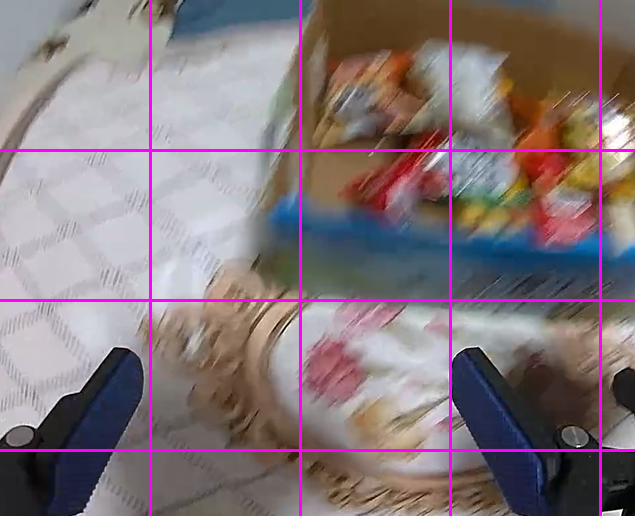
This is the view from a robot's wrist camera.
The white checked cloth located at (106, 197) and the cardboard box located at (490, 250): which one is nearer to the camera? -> cardboard box
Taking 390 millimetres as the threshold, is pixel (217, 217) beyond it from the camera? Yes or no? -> no
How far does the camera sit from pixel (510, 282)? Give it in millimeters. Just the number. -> 204
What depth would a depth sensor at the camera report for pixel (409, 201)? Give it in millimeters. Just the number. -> 292
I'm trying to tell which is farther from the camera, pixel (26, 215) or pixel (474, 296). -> pixel (26, 215)
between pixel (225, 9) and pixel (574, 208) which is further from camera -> pixel (225, 9)
